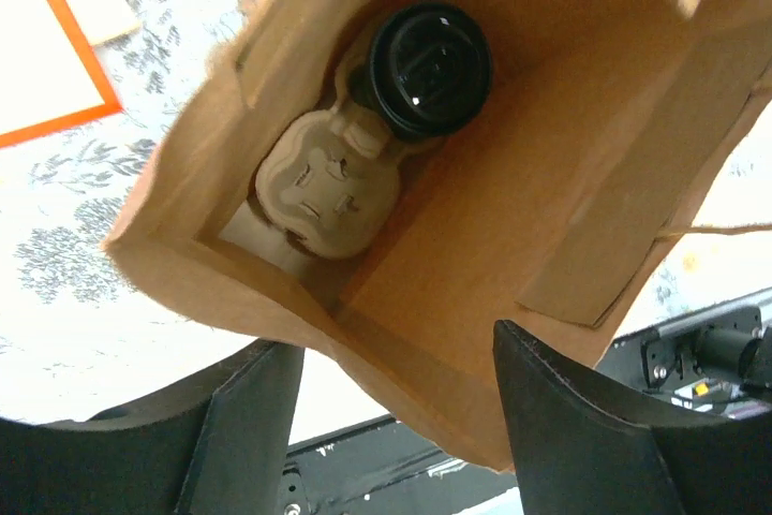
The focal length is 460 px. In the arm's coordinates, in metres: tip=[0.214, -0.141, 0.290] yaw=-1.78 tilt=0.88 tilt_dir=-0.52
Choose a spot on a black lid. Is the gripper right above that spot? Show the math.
Black lid: at (429, 61)
Where the gripper would land: (302, 271)
Gap right in the picture: about 0.072 m
Gap up in the picture: about 0.143 m
Picture right, in the arm's axes = (cos(yaw), sin(yaw)) = (cos(-1.78), sin(-1.78)) = (-0.208, -0.978)
Picture up, in the arm's axes = (-sin(yaw), cos(yaw)) = (0.978, -0.208)
Move = gap right * picture right + gap up * picture up = 0.072 * (-0.208, -0.978) + 0.143 * (0.978, -0.208) = (0.125, -0.100) m
Target = tip + move = (0.214, -0.141) + (0.125, -0.100) = (0.339, -0.241) m
Distance to move = sqrt(0.125^2 + (-0.100)^2) = 0.160 m
Lined up (within 0.02 m)? 0.160 >= 0.02, so no
